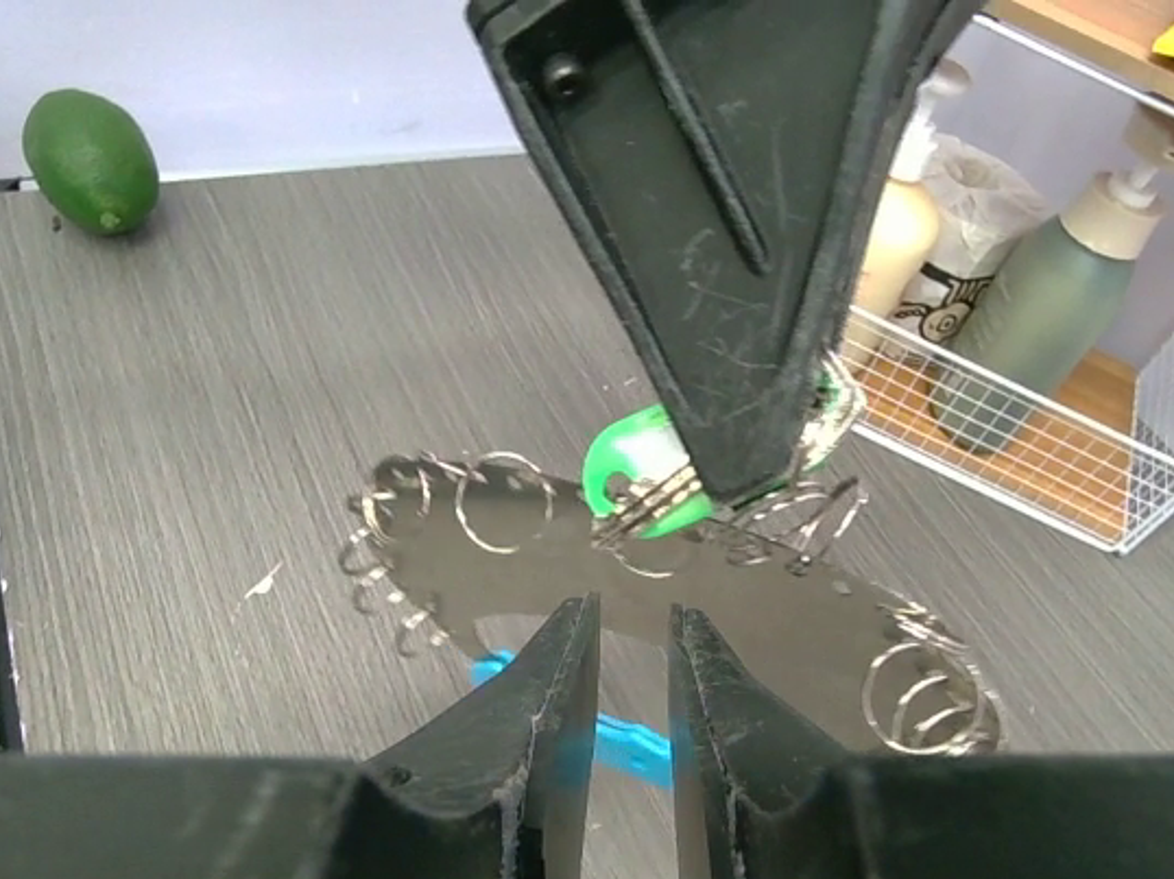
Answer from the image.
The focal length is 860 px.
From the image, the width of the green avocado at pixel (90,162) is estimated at 6.3 cm.
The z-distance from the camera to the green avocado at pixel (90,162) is 46.2 cm.
